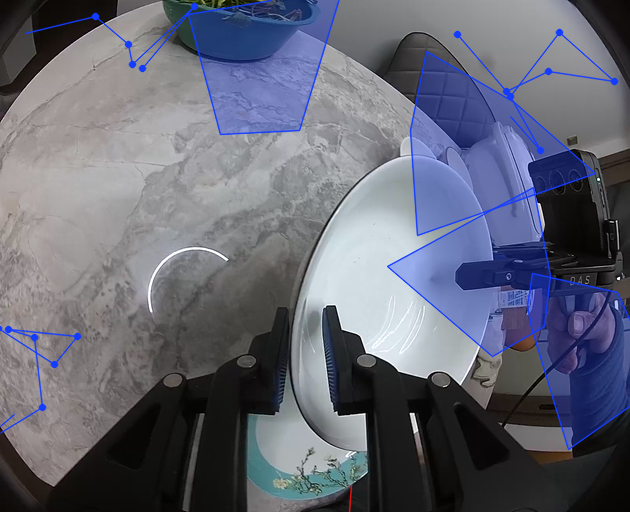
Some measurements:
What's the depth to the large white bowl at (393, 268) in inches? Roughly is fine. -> 7 in
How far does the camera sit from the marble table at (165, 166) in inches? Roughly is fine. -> 8 in
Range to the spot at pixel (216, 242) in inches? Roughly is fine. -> 9 in
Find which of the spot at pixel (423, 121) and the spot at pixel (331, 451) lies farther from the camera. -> the spot at pixel (423, 121)
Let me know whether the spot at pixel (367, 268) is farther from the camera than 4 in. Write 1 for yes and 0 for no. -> 1
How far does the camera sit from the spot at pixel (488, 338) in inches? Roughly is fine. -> 18 in
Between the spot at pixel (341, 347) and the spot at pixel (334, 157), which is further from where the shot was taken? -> the spot at pixel (334, 157)
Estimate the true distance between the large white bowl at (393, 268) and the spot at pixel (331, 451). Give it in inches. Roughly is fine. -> 10 in
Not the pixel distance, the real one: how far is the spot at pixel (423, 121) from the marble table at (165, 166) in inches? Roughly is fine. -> 20 in
